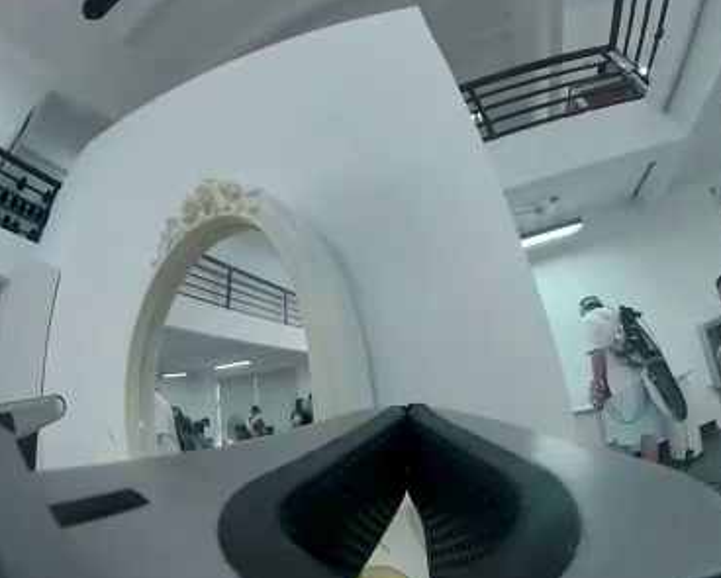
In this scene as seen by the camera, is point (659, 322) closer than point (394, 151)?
No

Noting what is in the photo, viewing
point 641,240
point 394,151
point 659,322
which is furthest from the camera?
point 641,240

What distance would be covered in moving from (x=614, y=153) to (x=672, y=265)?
1682 mm

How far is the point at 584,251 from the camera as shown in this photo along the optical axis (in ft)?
8.188

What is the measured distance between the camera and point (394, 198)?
384 millimetres

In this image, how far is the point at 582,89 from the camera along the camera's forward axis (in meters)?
1.891

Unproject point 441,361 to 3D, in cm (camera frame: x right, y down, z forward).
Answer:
(8.4, 7.8, 30.2)

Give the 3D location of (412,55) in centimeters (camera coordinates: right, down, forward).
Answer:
(8.9, -45.7, 47.5)

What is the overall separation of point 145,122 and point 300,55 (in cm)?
96.0

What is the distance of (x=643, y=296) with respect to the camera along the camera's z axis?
2.105 meters

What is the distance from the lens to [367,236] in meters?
0.383

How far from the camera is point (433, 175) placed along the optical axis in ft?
1.221

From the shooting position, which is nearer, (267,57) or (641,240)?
(267,57)

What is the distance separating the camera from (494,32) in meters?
3.162

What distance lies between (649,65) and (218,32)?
518.9 centimetres

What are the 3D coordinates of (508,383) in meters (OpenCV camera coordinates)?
(0.145, 0.097, 0.269)

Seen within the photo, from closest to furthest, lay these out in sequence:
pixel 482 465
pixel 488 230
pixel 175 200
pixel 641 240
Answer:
1. pixel 482 465
2. pixel 488 230
3. pixel 175 200
4. pixel 641 240

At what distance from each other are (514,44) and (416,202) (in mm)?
5224

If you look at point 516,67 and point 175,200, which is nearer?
point 175,200

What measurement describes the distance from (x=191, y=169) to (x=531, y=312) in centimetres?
78.8

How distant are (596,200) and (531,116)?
3.721 feet

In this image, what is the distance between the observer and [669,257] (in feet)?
6.644

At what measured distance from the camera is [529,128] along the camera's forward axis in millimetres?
1782
